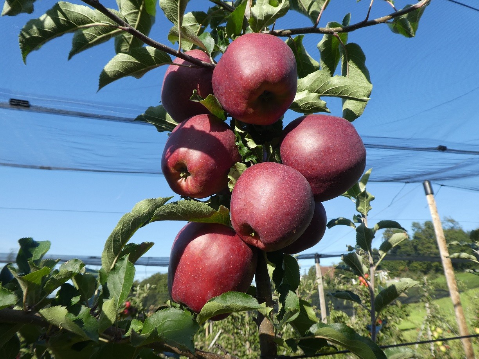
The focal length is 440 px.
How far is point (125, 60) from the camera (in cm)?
38.9
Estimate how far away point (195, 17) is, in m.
0.51
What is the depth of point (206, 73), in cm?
43.0
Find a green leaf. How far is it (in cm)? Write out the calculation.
Pixel: (191, 213)
Endpoints: (155, 211), (229, 215)
Size in pixels = sqrt((229 - 155)^2 + (215 - 211)^2) = 74 px
True size ≈ 6.1 cm
Depth = focal length * true size / size in pixels = 440 * 6.1 / 74 = 36.3 cm
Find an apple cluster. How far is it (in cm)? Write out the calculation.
Pixel: (261, 185)
Endpoints: (222, 316), (267, 35)
Size in pixels = sqrt((267 - 222)^2 + (316 - 35)^2) = 285 px
True size ≈ 24.9 cm
Depth = focal length * true size / size in pixels = 440 * 24.9 / 285 = 38.4 cm
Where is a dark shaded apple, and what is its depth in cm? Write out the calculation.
Pixel: (208, 264)
Endpoints: (168, 288), (245, 244)
Size in pixels = sqrt((245 - 168)^2 + (288 - 244)^2) = 89 px
True size ≈ 7.8 cm
Depth = focal length * true size / size in pixels = 440 * 7.8 / 89 = 38.6 cm
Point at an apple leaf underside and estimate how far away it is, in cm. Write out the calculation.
Pixel: (158, 119)
Endpoints: (141, 113), (176, 125)
Size in pixels = sqrt((176 - 141)^2 + (125 - 113)^2) = 37 px
True size ≈ 4.0 cm
Depth = focal length * true size / size in pixels = 440 * 4.0 / 37 = 47.6 cm
